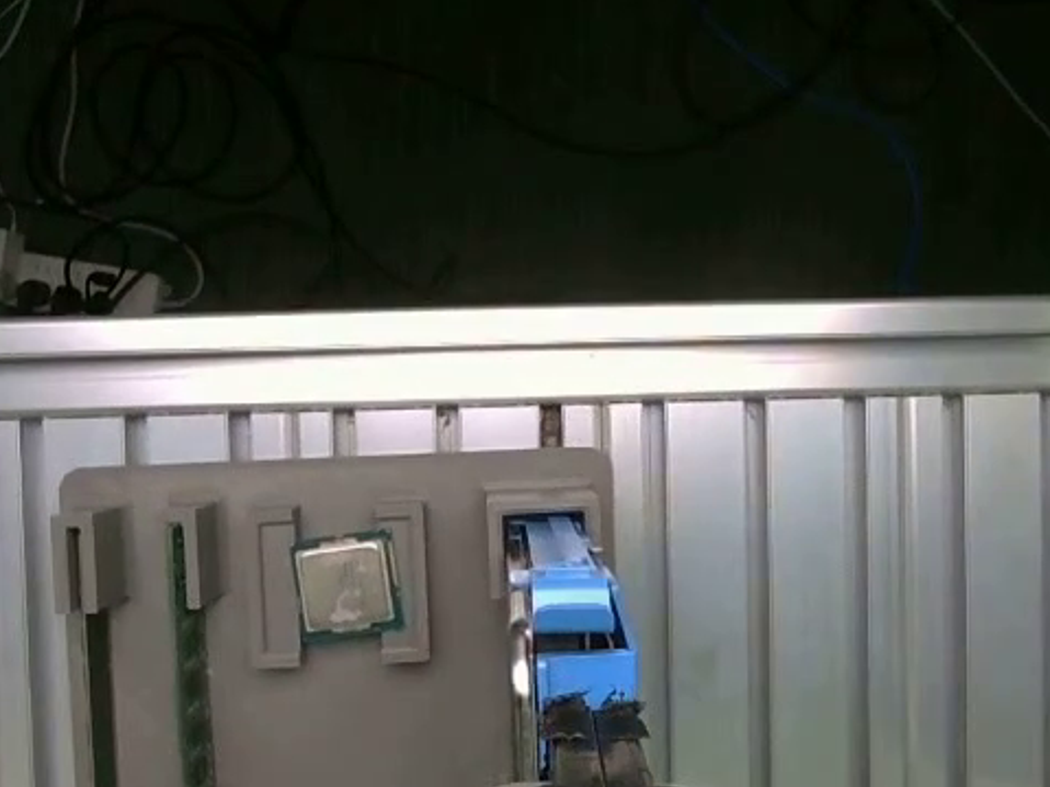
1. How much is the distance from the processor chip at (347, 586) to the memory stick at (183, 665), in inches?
~2.4 in.
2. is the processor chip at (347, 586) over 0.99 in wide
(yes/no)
Yes.
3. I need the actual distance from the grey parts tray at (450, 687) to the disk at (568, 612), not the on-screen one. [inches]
~6.4 in.
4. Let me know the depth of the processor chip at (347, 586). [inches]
~12.4 in.
